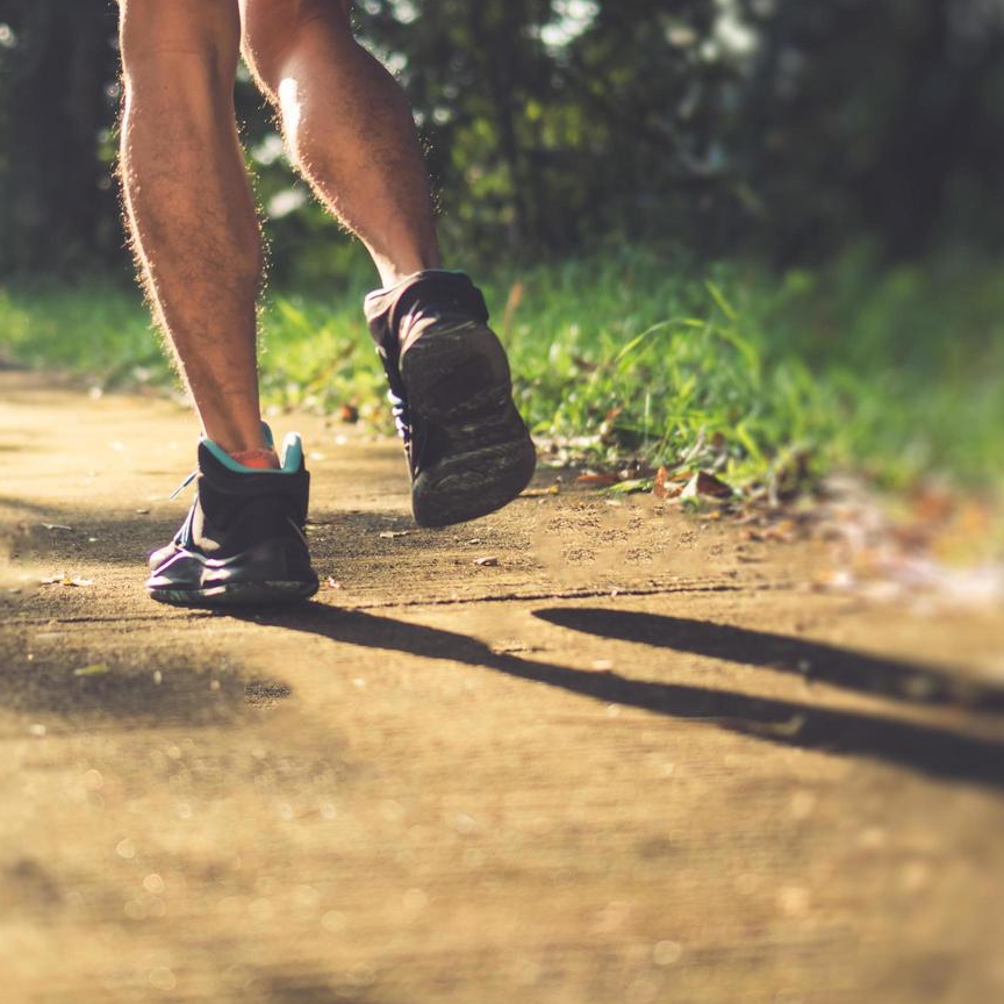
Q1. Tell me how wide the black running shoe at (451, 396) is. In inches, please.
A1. I'd put it at 4.3in.

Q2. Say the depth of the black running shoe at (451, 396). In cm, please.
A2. About 215.5cm.

